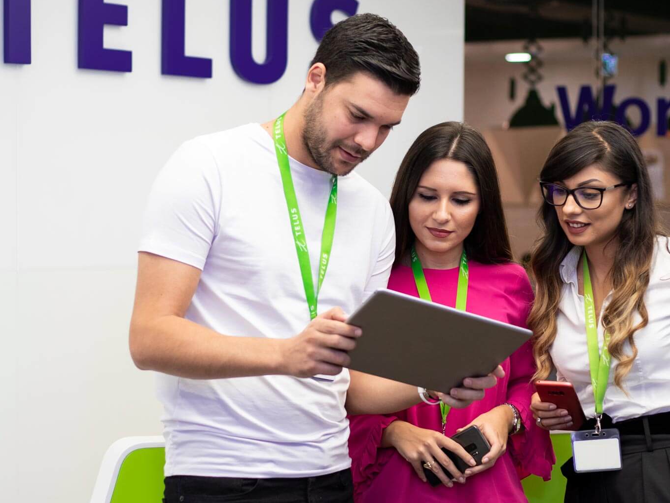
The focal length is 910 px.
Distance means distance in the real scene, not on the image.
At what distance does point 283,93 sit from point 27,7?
1195 millimetres

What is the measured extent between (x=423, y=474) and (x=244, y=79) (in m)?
2.50

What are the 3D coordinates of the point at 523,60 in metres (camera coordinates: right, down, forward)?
(1.39, -1.41, 6.68)

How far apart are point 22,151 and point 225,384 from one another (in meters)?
2.32

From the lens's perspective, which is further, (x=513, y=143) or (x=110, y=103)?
(x=513, y=143)

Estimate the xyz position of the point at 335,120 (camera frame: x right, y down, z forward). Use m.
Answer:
(0.00, -0.28, 1.95)

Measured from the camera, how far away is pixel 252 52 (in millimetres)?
4270

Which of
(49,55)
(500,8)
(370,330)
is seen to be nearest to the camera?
(370,330)

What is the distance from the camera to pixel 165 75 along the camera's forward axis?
13.4ft

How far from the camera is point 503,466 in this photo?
233 cm

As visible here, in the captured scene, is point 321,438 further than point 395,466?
No

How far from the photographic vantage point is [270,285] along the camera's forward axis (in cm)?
188

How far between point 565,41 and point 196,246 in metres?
5.37

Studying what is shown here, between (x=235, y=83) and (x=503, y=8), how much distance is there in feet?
10.3

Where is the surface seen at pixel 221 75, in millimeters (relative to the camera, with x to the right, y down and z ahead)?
(-520, -807, 4207)

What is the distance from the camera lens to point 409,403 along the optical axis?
2145 millimetres

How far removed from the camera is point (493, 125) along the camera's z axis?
6.73 meters

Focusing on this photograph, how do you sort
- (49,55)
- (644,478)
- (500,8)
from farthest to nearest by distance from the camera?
(500,8) → (49,55) → (644,478)

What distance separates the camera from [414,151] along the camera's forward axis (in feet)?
7.96

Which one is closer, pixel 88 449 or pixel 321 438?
pixel 321 438

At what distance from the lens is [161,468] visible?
2583 mm

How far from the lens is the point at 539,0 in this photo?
663 cm

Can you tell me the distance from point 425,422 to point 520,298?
432 mm
